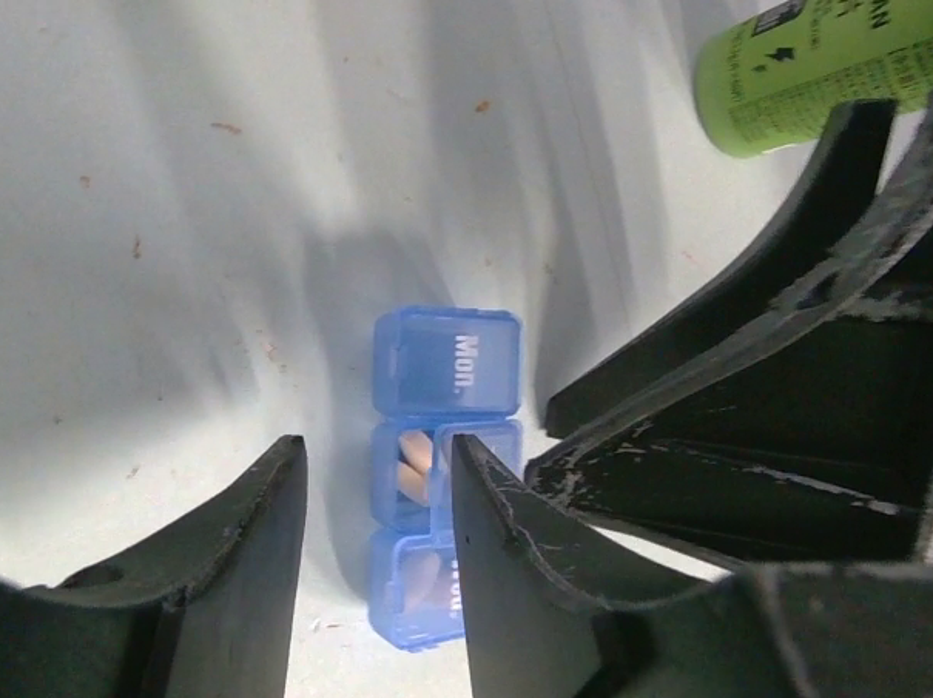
Laterally, the green bottle at column 818, row 54 lies away from the gripper tips by 0.143 m right.
Horizontally, the pill box at column 418, row 623 is offset from the gripper to the right.
Relative to the camera, the pill box at column 418, row 623 sits at a depth of 0.162 m.
